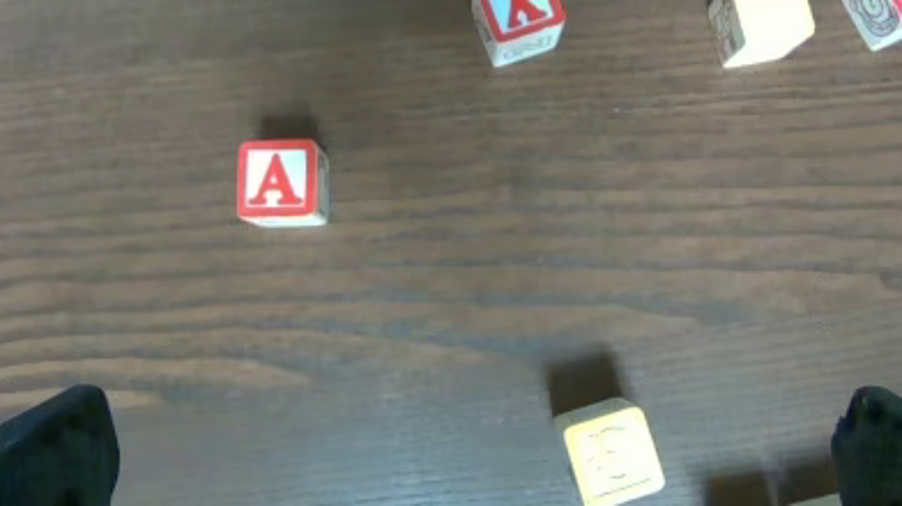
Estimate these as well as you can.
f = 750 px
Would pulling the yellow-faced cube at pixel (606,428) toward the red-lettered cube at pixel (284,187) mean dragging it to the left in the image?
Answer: yes
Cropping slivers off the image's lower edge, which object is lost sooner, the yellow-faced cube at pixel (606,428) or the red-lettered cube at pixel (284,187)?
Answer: the yellow-faced cube
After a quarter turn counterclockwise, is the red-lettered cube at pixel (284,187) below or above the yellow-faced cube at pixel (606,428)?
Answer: below
